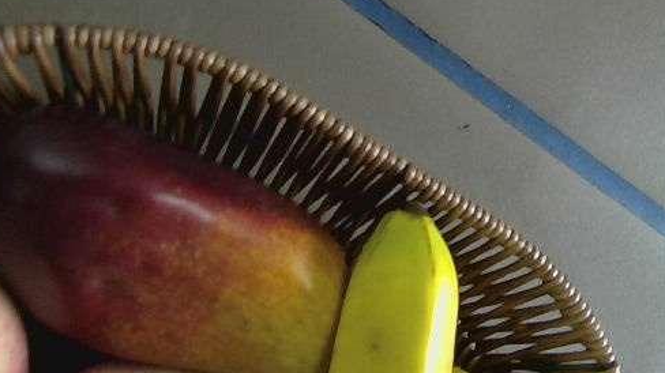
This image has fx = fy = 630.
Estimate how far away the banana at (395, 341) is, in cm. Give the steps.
Real size ≈ 3.4 cm
Endpoints: (336, 330), (452, 353)
Apparent size = √((452 − 336)² + (353 − 330)²) = 118 px
Distance from the camera = focal length × real size ÷ apparent size = 630 × 3.4 ÷ 118 = 18.2 cm
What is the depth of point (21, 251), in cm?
16.2
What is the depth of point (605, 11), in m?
0.27
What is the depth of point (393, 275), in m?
0.18
